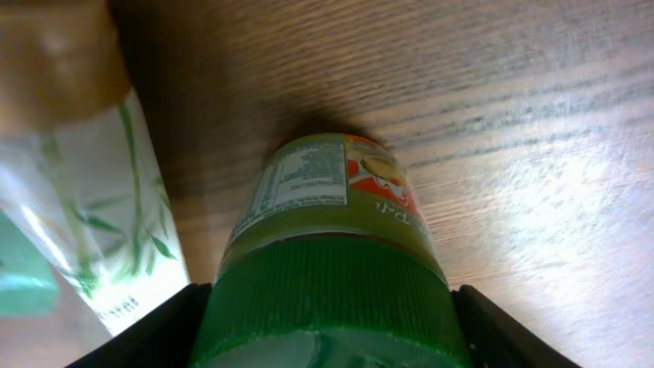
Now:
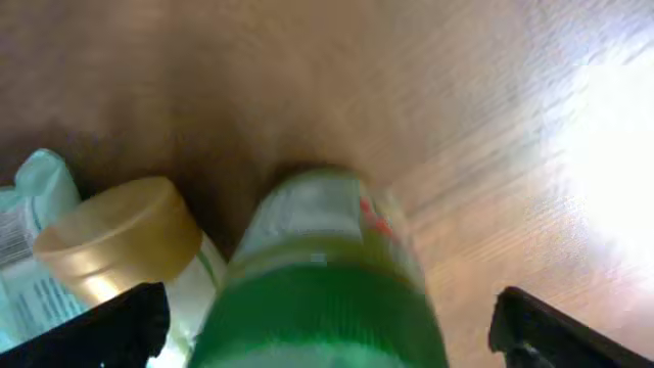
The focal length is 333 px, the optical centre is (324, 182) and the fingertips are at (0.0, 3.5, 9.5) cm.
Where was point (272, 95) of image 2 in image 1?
out of view
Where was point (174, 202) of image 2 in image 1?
[104, 26]
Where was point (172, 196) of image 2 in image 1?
[105, 15]
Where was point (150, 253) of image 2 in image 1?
[49, 69]
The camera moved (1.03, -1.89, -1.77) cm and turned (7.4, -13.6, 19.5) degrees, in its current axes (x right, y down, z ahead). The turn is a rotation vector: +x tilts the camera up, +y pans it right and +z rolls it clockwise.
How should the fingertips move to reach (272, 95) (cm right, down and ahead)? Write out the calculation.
Match in image 1: out of view, so can't triangulate
Depth by eye: about 12.5 cm
Right of the camera = (x - centre x) * depth / focal length = (272 - 324) * 12.5 / 333 = -2.0 cm
Down from the camera = (y - centre y) * depth / focal length = (95 - 182) * 12.5 / 333 = -3.3 cm
Offset = (right, down, depth) - fingertips = (-2.0, -3.3, 12.5) - (0.0, 3.5, 9.5) = (-2.0, -6.8, 3.0) cm
Between the fingers? no
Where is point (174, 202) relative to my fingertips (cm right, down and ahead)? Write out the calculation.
Match in image 1: (104, 26)
Lens distortion: small
Without the rotation = (104, 26) rotated by (-7.4, 13.6, -19.5) degrees = (183, 147)
Parallax in y = 147 - 202 = -55 px
Pixels from centre = 147 - 182 = -35 px
Depth = (focal length * move down - pixels from centre * move ahead) / parallax = (333 * (-1.89) - (-35) * (-1.77)) / (-55) = (-629.37 - 61.95) / (-55) = -691.32 / (-55) = 12.6 cm
Right of the camera = (x - centre x) * depth / focal length = (174 - 324) * 12.6 / 333 = -5.7 cm
Down from the camera = (y - centre y) * depth / focal length = (202 - 182) * 12.6 / 333 = 0.8 cm
Offset = (right, down, depth) - fingertips = (-5.7, 0.8, 12.6) - (0.0, 3.5, 9.5) = (-5.7, -2.7, 3.1) cm
Between the fingers? no
